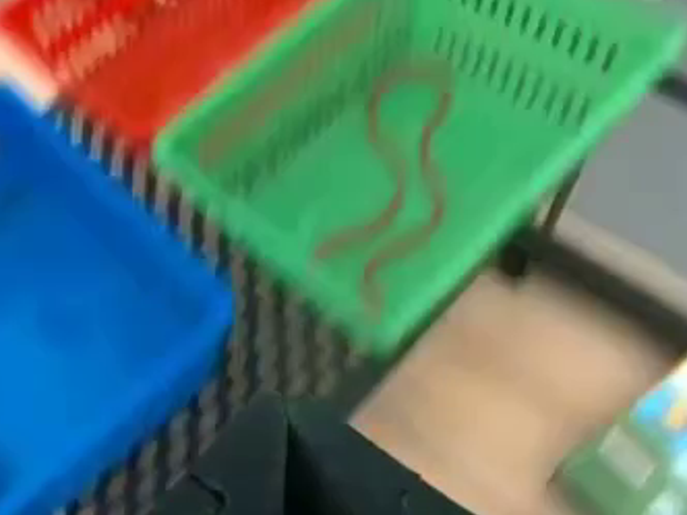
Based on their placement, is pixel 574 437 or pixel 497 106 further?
pixel 574 437

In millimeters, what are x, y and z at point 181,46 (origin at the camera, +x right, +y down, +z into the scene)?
(-83, -106, 336)

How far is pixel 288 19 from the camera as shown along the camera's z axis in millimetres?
343

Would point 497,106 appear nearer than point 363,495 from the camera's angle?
No

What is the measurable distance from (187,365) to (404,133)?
15.5 centimetres

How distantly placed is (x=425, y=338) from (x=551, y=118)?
0.505ft

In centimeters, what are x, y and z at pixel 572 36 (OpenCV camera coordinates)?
(8.2, -8.1, 27.0)

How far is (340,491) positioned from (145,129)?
270mm

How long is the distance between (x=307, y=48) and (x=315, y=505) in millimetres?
219

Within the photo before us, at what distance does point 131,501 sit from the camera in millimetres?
226

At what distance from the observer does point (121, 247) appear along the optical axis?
0.256 meters

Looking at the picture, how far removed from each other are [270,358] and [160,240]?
2.63 inches

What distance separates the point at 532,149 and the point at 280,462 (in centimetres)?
24.1

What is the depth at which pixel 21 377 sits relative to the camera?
0.819ft

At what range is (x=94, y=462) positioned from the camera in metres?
0.200

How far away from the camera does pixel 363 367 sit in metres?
0.251

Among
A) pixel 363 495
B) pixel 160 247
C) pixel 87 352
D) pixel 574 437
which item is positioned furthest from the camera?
pixel 574 437

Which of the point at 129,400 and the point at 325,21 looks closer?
the point at 129,400

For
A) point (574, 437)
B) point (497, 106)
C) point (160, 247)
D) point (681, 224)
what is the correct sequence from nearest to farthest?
point (160, 247) → point (497, 106) → point (574, 437) → point (681, 224)

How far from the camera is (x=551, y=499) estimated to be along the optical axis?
359mm

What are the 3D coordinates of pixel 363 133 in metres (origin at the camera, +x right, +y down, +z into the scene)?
(0.007, -0.054, 0.304)

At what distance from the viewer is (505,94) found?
1.012 feet

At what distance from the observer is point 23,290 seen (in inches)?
10.49
